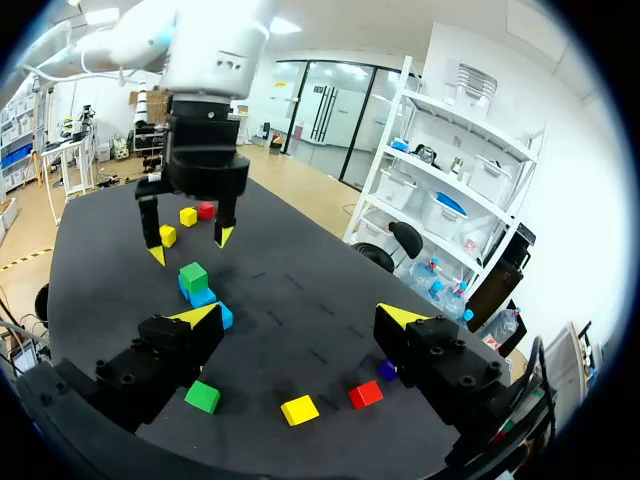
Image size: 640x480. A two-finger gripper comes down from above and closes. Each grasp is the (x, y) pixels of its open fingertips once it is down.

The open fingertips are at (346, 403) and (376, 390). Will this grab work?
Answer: Yes

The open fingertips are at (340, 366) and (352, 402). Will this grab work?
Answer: No

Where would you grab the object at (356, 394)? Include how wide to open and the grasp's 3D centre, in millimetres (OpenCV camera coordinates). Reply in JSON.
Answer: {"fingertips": [[353, 376], [371, 417]], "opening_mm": 69, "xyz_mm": [76, 222, 214]}

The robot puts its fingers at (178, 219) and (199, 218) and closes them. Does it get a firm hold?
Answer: Yes

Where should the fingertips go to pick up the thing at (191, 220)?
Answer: [[176, 220], [200, 219]]

